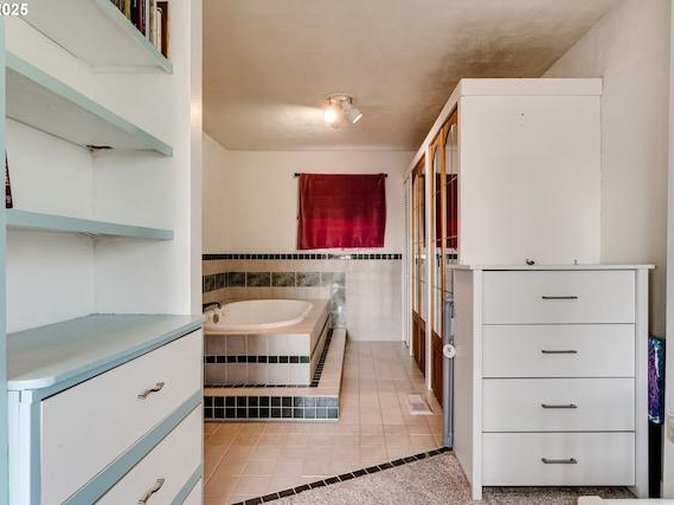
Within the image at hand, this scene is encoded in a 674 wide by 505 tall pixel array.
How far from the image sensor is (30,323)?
47.3 inches

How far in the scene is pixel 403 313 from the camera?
14.7 ft

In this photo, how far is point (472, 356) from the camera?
1600mm

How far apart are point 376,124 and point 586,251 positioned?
7.20ft

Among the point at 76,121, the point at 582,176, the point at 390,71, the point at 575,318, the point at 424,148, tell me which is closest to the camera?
the point at 76,121

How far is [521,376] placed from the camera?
5.17 ft

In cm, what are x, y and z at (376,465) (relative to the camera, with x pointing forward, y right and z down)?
(188, 19, 103)

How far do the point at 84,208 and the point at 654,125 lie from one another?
2.29 m

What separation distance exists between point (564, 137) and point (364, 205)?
8.60 ft

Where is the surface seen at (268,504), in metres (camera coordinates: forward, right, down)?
(1.61, -0.28, 1.03)

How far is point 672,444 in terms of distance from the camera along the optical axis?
4.49ft

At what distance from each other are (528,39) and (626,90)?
1.99 ft

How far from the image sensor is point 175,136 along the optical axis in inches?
58.1

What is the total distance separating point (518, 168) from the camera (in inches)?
78.6

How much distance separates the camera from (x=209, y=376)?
2602 millimetres

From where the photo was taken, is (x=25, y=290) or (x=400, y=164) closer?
(x=25, y=290)

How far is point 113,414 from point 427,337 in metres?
2.51

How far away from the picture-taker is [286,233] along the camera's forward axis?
4560mm

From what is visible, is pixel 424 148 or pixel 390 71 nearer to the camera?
pixel 390 71

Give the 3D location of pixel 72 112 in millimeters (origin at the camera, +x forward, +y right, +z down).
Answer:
(1065, -698, -370)

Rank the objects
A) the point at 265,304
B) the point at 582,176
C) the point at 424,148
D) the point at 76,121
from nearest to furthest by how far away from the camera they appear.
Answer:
the point at 76,121, the point at 582,176, the point at 424,148, the point at 265,304

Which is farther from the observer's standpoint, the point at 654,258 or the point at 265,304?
the point at 265,304

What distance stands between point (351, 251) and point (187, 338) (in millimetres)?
3288
